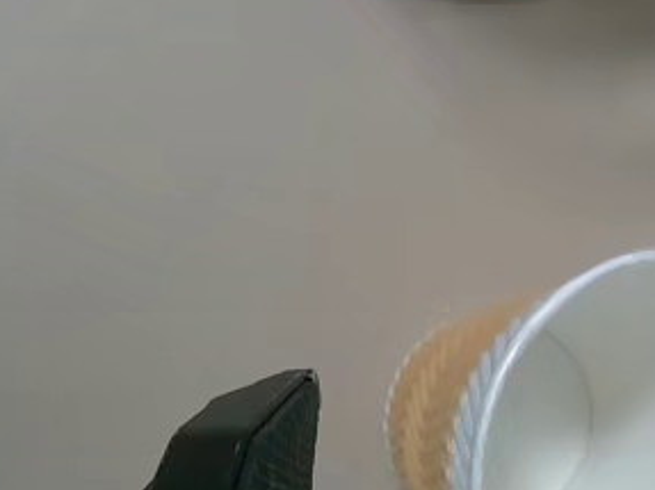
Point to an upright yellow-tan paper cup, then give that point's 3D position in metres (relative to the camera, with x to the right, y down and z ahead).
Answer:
(624, 472), at (0.068, 0.052, 0.199)

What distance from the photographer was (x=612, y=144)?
231 millimetres

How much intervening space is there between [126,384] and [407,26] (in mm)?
108

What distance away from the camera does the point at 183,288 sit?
0.696 ft

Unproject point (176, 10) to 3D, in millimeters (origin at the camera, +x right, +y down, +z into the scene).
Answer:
(-34, -54, 214)

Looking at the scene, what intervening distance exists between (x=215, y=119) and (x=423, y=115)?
50mm

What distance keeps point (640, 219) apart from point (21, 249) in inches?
5.96

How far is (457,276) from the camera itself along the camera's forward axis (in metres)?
0.221

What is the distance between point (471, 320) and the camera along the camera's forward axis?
211mm

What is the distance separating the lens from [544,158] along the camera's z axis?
0.746 ft

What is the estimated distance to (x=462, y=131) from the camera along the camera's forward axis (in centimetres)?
22.3

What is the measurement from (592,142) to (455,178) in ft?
0.130

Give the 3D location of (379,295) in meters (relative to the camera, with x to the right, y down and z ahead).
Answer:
(0.013, 0.012, 0.217)

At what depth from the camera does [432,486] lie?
0.598ft

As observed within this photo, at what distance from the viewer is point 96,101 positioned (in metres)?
0.210
